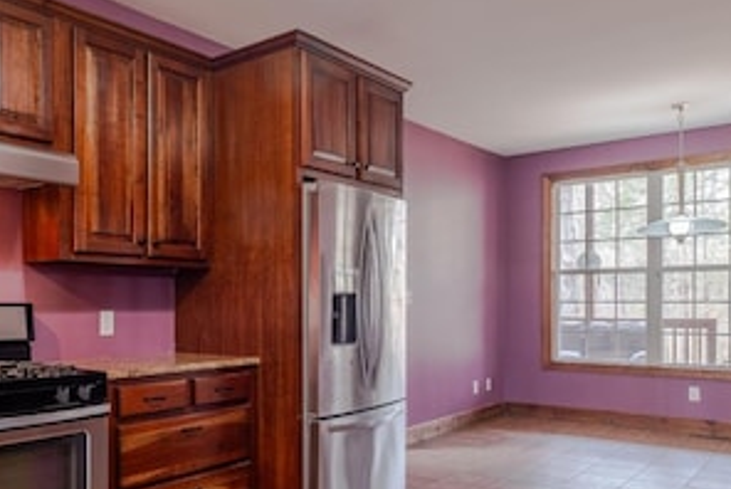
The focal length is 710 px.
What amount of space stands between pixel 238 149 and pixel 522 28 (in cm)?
172

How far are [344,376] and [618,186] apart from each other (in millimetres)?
4433

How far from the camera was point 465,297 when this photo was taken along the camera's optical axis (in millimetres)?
6656

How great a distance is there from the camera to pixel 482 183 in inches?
279

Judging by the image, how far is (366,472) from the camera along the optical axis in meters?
3.57

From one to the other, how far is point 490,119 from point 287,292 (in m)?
3.28

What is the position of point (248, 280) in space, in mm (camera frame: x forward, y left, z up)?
(3443, 592, -179)

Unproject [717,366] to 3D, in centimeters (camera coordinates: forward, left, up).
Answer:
(648, -286, -106)

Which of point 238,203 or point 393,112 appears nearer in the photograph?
point 238,203

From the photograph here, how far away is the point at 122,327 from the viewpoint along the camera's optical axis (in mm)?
3400

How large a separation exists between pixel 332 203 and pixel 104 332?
1.28 meters

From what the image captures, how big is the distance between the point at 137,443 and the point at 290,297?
993 millimetres

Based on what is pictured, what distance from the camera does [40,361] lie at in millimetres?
2971

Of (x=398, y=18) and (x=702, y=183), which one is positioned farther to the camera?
(x=702, y=183)

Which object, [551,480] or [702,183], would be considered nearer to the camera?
[551,480]

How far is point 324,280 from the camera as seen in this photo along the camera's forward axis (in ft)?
11.1

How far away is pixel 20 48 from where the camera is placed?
8.85 feet

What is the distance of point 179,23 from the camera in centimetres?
384

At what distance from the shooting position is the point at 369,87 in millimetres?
3953

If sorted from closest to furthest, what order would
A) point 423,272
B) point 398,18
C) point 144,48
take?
point 144,48 → point 398,18 → point 423,272

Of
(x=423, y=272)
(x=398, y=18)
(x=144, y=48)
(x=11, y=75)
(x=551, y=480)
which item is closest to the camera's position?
(x=11, y=75)

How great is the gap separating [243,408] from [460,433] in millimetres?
3330

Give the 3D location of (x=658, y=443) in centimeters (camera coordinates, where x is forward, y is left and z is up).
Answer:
(599, -225, -160)
